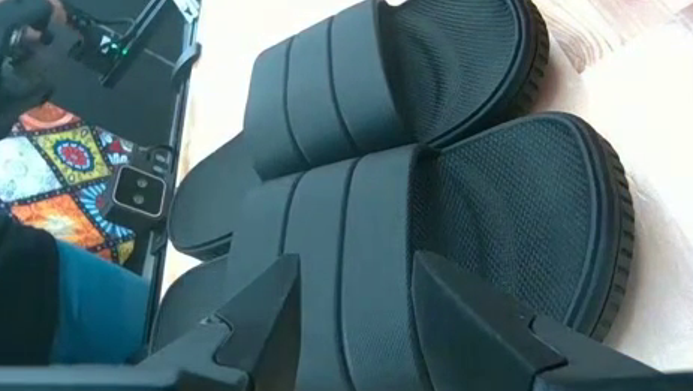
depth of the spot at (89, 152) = 93.5 inches.
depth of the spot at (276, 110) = 9.1 inches.
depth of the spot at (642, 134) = 6.4 inches.
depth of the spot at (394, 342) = 5.7 inches.
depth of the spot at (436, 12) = 9.0 inches.
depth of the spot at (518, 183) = 6.3 inches.
